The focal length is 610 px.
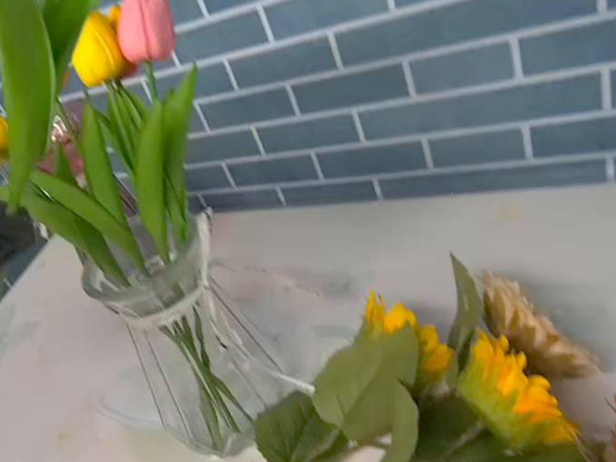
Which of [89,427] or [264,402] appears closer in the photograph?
[264,402]

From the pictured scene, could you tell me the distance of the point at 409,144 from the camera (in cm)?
67.3

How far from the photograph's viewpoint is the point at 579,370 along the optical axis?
446mm

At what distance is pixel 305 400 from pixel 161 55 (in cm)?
25.8

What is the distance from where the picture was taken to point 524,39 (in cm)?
58.1

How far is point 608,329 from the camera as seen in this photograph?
493mm

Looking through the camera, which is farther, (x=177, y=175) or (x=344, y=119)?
(x=344, y=119)

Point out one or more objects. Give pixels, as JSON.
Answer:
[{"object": "clear vase", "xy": [181, 339]}]

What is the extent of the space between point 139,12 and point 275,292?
0.323 m

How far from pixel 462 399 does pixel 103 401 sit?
34.4 centimetres

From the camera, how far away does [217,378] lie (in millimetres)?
457

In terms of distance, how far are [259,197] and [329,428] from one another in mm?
379

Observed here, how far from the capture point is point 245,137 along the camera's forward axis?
733mm

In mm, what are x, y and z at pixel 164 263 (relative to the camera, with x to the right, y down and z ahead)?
(-102, 22, 418)

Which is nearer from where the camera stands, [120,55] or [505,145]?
[120,55]

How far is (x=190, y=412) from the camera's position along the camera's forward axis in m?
0.468

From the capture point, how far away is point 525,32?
0.577m

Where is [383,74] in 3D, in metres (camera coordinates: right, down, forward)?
(0.065, -0.137, 0.635)
